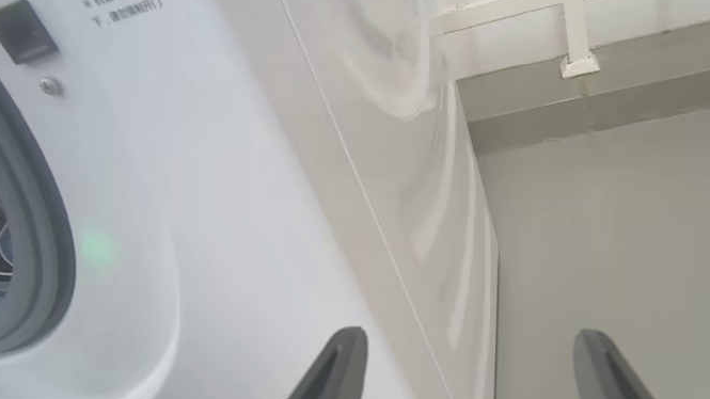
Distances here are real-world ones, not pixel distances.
So how far is the spot at <581, 254> from the spot at <65, 193>? Roughly is fine. Tell me briefly.
About 63 cm, straight-line.

What's the z-distance of the washing machine @ <253, 143> from the camera? Roughly is fine. Tell me briefly.
24 cm.

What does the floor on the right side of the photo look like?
The floor is a plain, smooth grey surface.

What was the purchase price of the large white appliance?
The purchase price of the appliance cannot be determined from the photo.

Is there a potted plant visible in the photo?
No, there is no potted plant visible in the photo.

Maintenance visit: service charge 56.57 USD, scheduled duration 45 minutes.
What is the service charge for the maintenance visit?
The service charge for the maintenance visit is 56.57 USD.

The spot at <109, 280> farther than the spot at <120, 0> by? Roughly is fine. Tell me briefly.
I'd say 11 cm.

